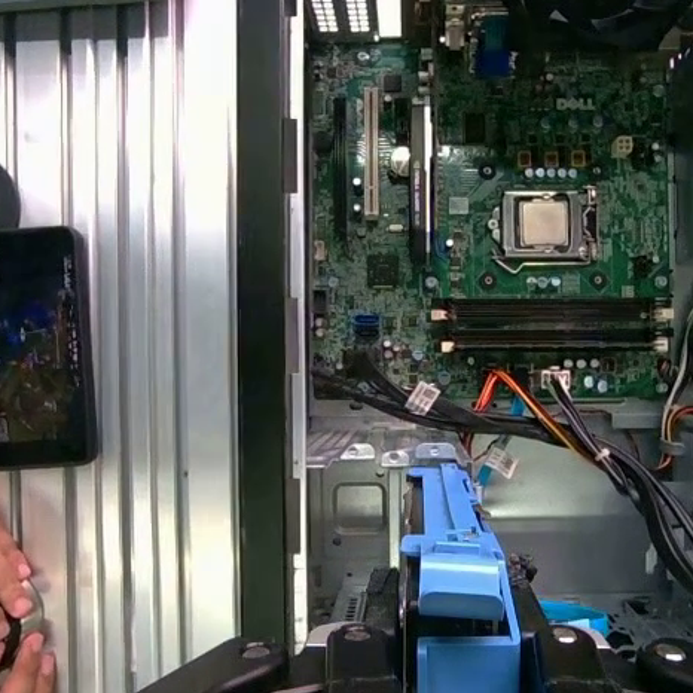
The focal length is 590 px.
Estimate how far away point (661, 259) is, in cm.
40.0
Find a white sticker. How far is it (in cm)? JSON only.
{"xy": [421, 400], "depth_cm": 33.0}
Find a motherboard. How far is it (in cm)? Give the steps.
Location: (491, 231)
Edge pixels: (313, 210), (666, 210)
Size in the image = 666 − 313 = 353 px
Physical size ≈ 24.2 cm
Depth = focal length × physical size ÷ size in the image = 590 × 24.2 ÷ 353 = 40.4 cm
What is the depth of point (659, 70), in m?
0.40
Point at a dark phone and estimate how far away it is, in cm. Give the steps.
Location: (28, 304)
Edge pixels: (23, 230), (37, 467)
Size in the image = √((37 − 23)² + (467 − 230)²) = 237 px
Physical size ≈ 16.5 cm
Depth = focal length × physical size ÷ size in the image = 590 × 16.5 ÷ 237 = 41.1 cm
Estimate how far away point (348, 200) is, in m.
0.40
